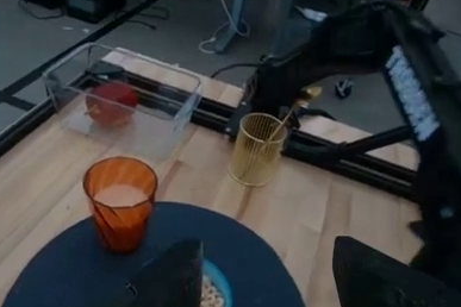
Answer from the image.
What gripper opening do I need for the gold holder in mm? around 80 mm
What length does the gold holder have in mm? around 129 mm
